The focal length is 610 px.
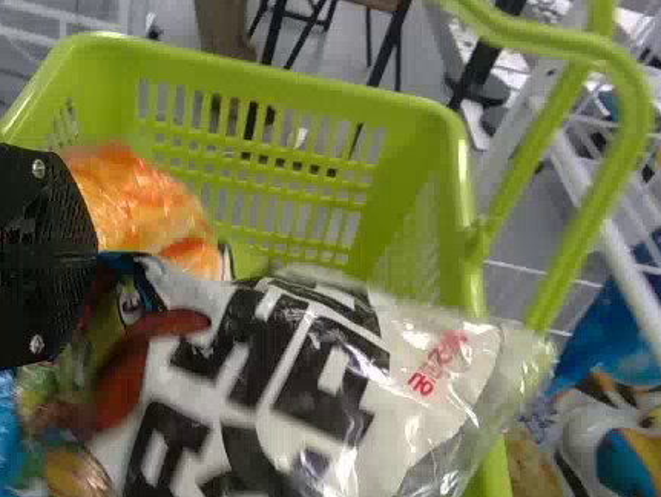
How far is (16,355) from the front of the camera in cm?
13.7

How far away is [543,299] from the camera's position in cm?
21.2

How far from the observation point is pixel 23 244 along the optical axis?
0.138 m

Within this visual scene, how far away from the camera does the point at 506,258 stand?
1.971 m

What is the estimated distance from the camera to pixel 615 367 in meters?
0.478

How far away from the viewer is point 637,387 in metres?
0.458

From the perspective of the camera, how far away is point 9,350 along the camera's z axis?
0.134 metres
